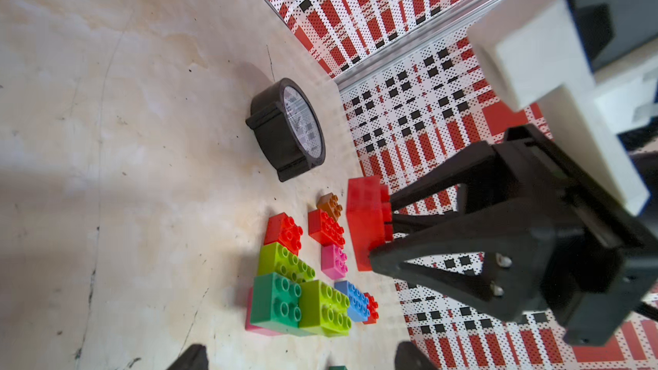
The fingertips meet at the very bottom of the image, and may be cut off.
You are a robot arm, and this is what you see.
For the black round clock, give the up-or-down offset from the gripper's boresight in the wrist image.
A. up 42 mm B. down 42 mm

A

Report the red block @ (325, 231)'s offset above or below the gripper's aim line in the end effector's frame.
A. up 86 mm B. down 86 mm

B

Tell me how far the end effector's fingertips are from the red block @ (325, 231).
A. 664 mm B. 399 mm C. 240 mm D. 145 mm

C

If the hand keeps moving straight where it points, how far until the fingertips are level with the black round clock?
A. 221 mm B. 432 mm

A

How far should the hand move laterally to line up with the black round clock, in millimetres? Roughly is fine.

Left 18 mm

